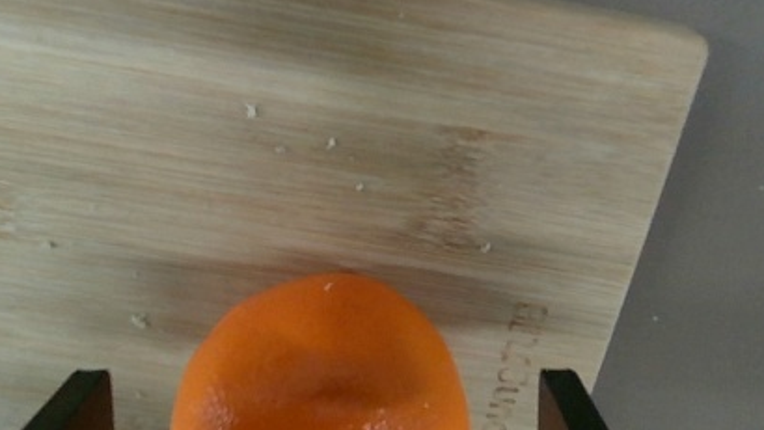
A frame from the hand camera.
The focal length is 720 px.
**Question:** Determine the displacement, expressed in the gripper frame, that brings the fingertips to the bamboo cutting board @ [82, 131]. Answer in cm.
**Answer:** 6.8cm to the left / 5.4cm up / 3.4cm forward

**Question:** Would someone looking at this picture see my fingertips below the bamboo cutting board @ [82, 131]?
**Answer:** Yes

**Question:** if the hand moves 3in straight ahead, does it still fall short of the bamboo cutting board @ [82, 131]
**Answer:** No

